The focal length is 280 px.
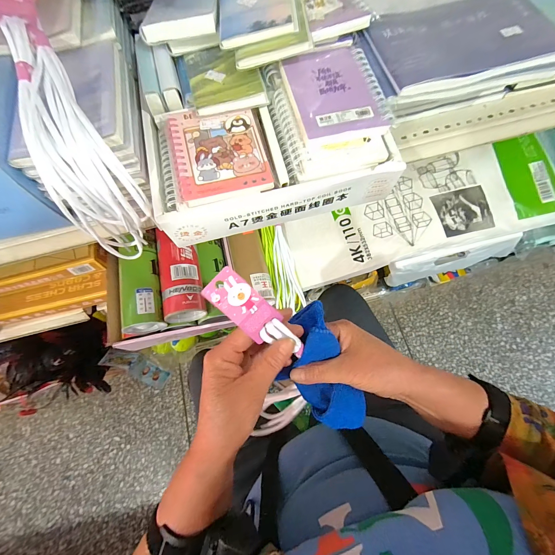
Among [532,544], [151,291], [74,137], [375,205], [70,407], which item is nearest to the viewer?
[532,544]

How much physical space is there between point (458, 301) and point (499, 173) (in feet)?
2.137

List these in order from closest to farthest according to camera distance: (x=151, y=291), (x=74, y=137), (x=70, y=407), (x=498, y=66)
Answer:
1. (x=74, y=137)
2. (x=498, y=66)
3. (x=151, y=291)
4. (x=70, y=407)

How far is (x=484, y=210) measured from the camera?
520 millimetres

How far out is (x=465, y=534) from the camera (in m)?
0.200

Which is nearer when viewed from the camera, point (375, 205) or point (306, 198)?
point (306, 198)

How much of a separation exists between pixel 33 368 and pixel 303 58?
3.008ft

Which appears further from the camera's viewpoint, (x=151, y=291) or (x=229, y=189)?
(x=151, y=291)

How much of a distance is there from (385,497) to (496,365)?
0.967 metres

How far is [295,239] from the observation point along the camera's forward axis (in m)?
0.549

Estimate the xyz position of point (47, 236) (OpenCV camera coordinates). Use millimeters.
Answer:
(-279, -50, 341)

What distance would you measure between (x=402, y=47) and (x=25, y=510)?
57.59 inches

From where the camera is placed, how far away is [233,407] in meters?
0.238

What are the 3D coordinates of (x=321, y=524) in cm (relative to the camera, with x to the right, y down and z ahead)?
(4.2, 23.5, 26.7)

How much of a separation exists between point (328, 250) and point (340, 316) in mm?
156

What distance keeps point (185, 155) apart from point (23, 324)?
0.497m

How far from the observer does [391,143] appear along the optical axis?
0.932 ft

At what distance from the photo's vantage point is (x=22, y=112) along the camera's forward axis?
249 mm

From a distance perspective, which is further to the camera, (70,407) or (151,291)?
(70,407)

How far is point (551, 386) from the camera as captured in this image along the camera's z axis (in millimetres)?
951

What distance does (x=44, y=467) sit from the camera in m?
0.924

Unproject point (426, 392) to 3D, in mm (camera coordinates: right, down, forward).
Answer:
(146, 113, 276)

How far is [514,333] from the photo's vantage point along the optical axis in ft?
3.342
